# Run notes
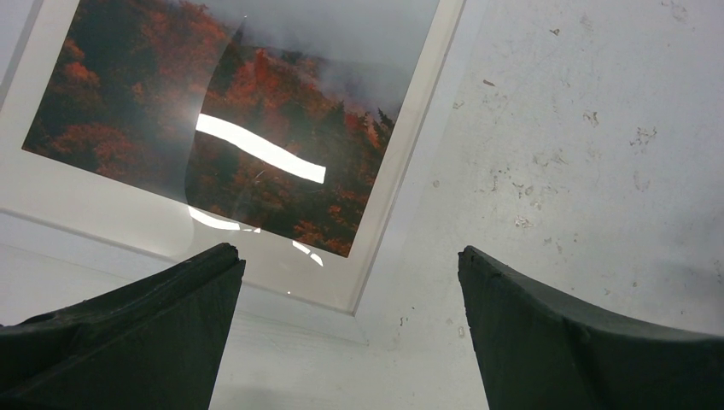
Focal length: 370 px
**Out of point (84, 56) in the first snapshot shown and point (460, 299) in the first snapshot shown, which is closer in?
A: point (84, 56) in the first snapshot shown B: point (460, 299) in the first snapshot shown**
A

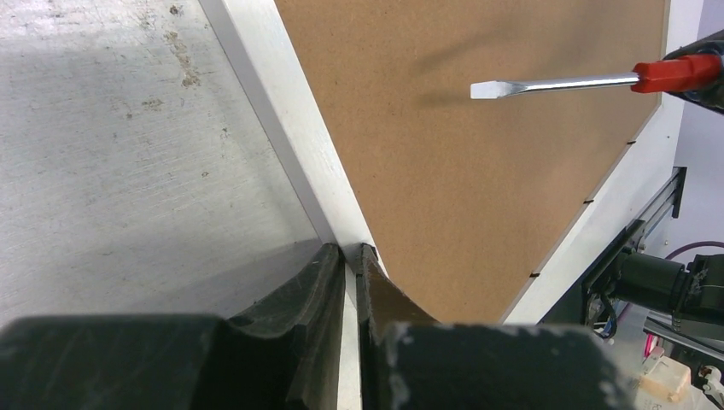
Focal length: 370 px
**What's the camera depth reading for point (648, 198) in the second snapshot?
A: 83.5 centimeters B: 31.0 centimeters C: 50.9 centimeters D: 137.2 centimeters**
C

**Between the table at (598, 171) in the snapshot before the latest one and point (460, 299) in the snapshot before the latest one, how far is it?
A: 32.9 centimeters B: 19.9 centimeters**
B

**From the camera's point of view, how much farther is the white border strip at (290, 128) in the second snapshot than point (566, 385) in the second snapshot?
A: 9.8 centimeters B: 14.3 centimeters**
A

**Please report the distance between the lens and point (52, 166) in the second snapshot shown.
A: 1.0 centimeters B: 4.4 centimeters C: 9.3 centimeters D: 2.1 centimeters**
C

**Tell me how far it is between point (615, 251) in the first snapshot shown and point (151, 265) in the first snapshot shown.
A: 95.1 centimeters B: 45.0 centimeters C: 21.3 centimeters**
B

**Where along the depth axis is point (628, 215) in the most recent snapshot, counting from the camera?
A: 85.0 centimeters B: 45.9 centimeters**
B

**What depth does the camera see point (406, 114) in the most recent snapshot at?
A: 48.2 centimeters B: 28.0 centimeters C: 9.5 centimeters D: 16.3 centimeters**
D

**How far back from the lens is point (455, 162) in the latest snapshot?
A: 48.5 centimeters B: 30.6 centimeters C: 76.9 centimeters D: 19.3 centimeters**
D

